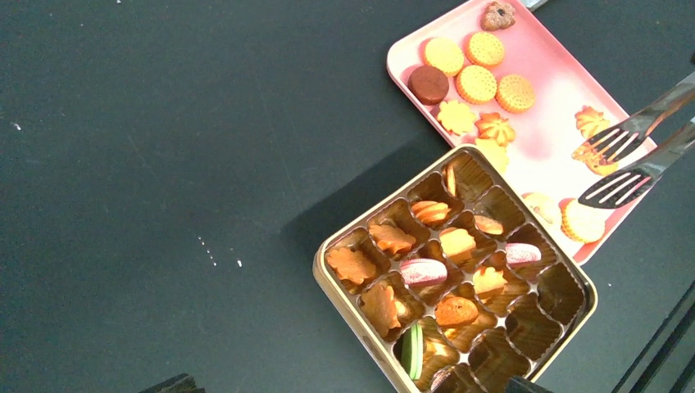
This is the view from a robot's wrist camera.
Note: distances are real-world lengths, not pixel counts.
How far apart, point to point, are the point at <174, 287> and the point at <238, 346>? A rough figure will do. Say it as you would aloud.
Seventy-one millimetres.

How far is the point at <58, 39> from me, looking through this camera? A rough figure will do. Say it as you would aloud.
Three hundred thirty-five millimetres.

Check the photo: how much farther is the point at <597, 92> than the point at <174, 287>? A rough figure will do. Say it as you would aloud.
One hundred forty millimetres.

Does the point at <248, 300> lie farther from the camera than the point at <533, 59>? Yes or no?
No.

